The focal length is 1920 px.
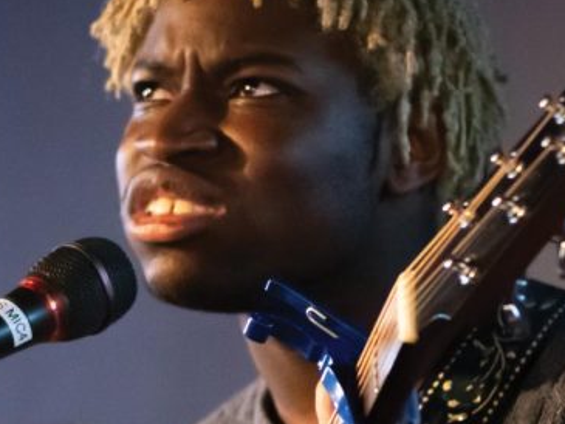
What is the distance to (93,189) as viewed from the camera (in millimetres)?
3173

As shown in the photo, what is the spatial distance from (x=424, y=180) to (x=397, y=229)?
2.9 inches

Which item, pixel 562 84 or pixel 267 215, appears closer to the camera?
pixel 267 215

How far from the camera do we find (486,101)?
226 centimetres

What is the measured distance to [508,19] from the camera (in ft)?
9.58

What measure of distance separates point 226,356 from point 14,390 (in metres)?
0.38

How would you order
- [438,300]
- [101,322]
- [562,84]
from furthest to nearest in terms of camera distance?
[562,84]
[101,322]
[438,300]

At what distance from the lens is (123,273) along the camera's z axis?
73.4 inches

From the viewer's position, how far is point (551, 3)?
291 centimetres

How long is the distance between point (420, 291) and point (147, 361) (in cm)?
165

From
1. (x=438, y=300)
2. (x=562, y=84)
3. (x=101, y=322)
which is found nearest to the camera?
(x=438, y=300)

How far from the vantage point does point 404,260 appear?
2.15 m

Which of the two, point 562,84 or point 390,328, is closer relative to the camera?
point 390,328

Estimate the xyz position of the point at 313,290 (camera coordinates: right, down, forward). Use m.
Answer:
(0.03, 0.09, 2.10)

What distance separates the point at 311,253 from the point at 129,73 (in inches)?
14.3

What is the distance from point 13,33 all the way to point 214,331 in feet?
2.08

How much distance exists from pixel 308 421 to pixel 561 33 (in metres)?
0.93

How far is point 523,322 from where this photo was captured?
6.35ft

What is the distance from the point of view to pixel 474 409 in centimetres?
196

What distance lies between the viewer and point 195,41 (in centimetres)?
212

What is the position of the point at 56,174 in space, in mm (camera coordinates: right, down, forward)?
(-377, -63, 3207)

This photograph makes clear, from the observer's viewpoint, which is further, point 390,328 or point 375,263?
point 375,263

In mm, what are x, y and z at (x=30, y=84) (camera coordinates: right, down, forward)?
(-427, -216, 3257)
